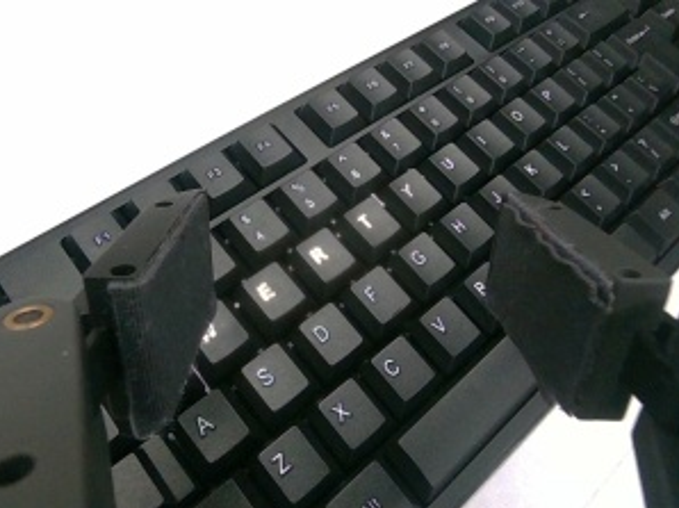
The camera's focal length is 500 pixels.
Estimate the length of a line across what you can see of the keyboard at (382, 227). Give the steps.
Real span ≈ 13.0 cm
Edge pixels: (308, 91), (505, 454)
Span in the image = √((505 - 308)² + (454 - 91)²) = 413 px
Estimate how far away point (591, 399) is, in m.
0.076
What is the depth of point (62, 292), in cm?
13.3
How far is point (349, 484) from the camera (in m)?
0.119
